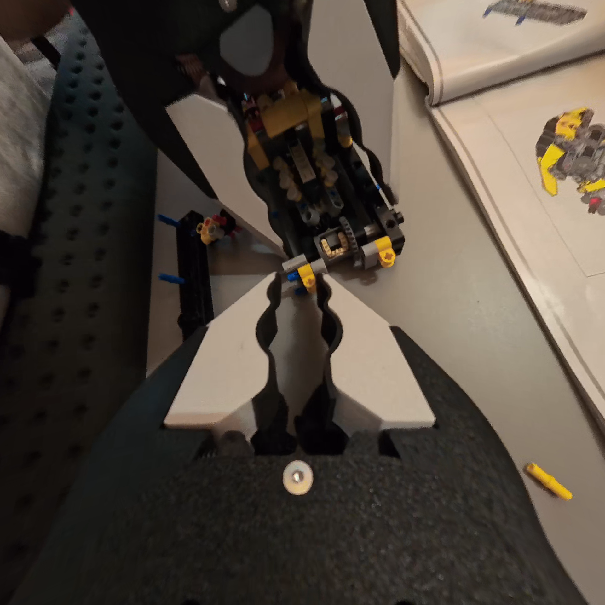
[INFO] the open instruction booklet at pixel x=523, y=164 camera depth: 16.6 centimetres
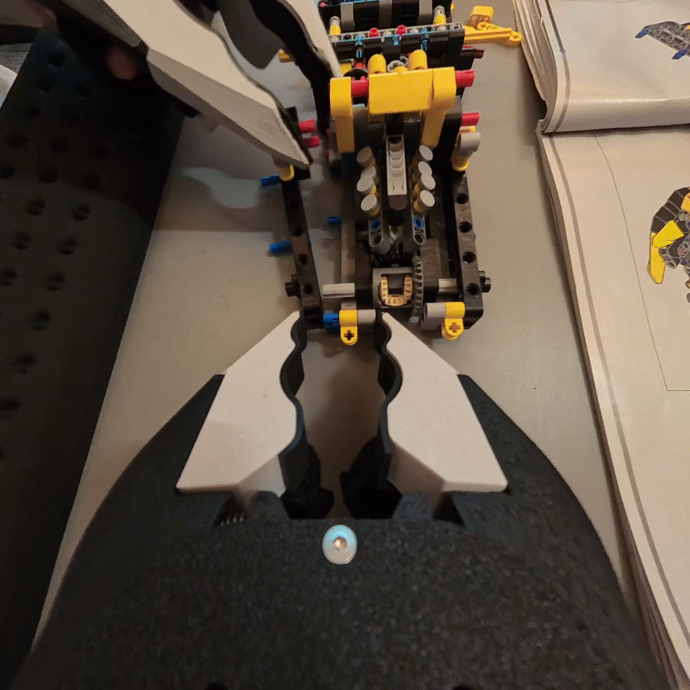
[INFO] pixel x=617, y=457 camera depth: 12.7 centimetres
